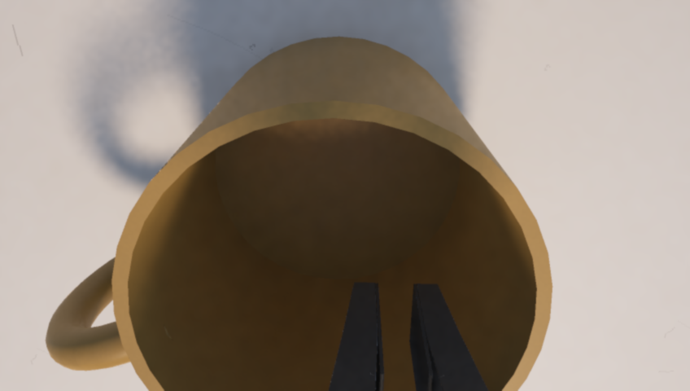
How far off is the mug from the hand's fingertips?
1) 74 millimetres
2) 119 millimetres
Answer: 1)
Does the robot need to move its hand up or down, as its camera sees things, to point at the point at column 400, row 382?
1) down
2) up
Answer: 1)
Looking at this photo, what's the depth of the point at column 400, row 382?
1) 73 millimetres
2) 36 millimetres
3) 148 millimetres
Answer: 3)
how far left-right is the point at column 33, row 123 relative to the hand
1) 112 millimetres left
2) 112 millimetres right
Answer: 1)
Looking at the image, how far left or right of the fingertips is the point at column 252, row 76?
1) 34 millimetres right
2) 34 millimetres left
Answer: 2)
In the wrist image, what vertical offset does the point at column 33, row 123 have from the end effector's pointing axis?
1) 22 millimetres down
2) 22 millimetres up
Answer: 2)
